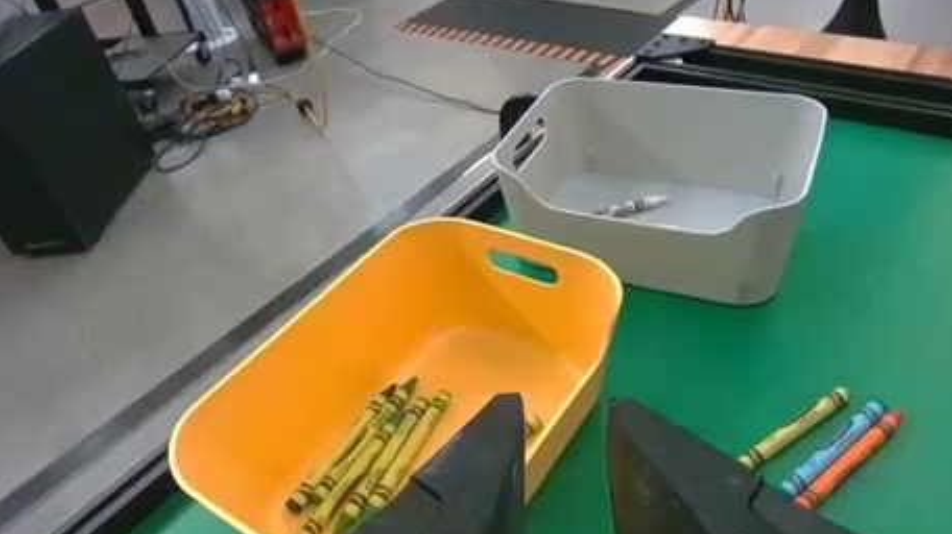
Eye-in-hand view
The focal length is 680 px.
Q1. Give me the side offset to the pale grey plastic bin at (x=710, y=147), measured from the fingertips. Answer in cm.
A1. 14.0 to the right

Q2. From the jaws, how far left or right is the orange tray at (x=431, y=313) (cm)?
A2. 5.7 to the left

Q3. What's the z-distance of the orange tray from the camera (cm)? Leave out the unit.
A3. 42.3

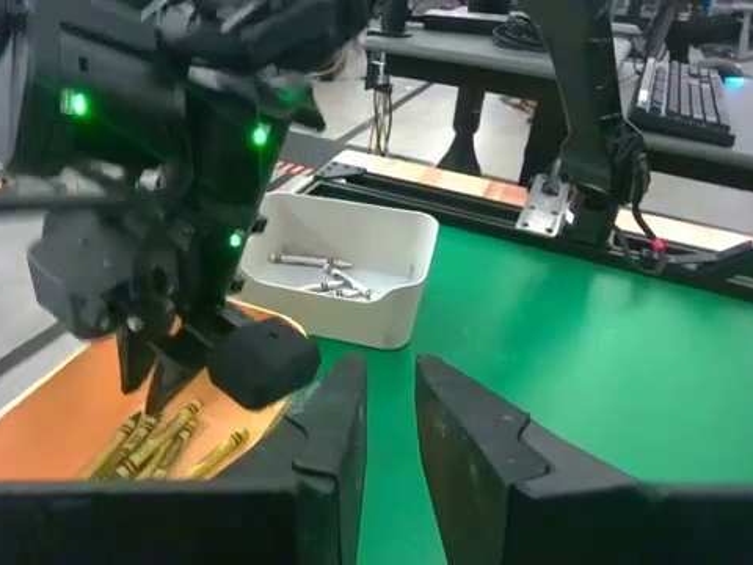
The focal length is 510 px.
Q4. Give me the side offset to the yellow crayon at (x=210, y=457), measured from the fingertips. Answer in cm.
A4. 11.0 to the left

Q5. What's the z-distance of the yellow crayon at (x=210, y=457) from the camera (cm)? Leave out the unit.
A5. 37.1

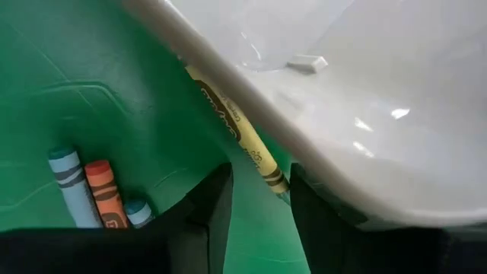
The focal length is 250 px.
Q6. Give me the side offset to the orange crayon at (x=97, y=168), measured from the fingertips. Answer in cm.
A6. 6.6 to the left

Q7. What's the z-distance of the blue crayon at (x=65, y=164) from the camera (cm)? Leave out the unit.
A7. 9.1

